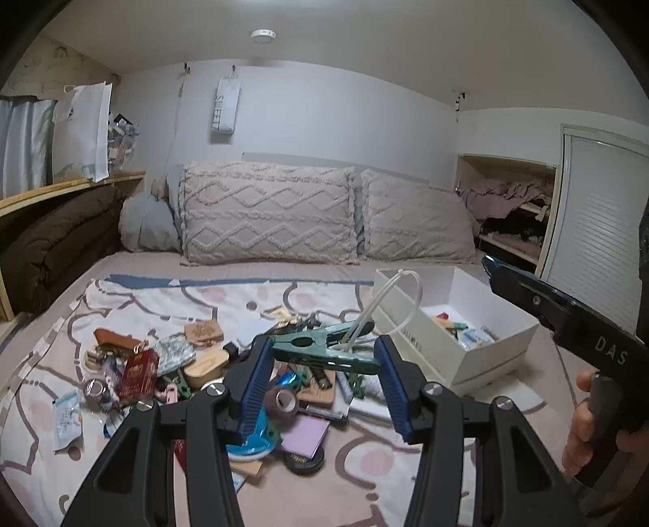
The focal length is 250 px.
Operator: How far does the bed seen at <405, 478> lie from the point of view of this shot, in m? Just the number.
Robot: 0.215
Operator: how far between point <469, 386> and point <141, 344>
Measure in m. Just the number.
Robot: 0.593
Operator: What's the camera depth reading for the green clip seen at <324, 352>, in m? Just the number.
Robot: 0.109
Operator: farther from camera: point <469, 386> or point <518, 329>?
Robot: point <518, 329>
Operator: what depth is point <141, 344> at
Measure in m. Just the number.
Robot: 0.367
